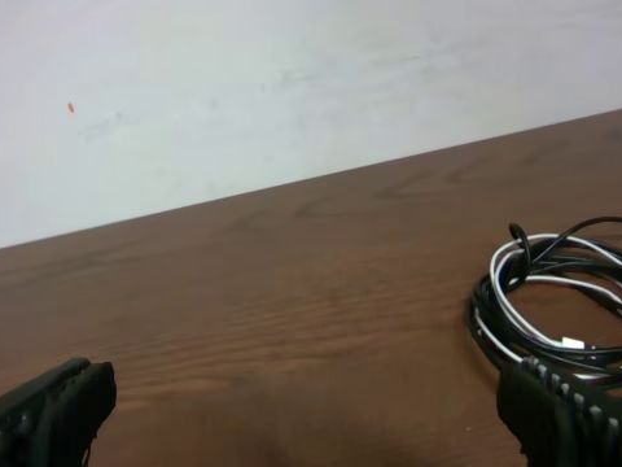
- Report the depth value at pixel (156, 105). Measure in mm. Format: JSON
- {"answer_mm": 542}
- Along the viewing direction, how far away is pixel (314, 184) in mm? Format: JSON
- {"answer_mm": 601}
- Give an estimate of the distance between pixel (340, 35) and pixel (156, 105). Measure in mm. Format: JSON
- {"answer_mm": 254}
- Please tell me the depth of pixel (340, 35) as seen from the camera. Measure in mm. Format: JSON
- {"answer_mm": 541}
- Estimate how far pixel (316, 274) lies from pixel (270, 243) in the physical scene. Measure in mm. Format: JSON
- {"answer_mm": 88}
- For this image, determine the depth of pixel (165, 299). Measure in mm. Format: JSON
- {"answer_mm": 424}
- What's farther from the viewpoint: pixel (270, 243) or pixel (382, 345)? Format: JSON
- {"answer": "pixel (270, 243)"}
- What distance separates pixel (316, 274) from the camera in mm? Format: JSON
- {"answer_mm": 419}
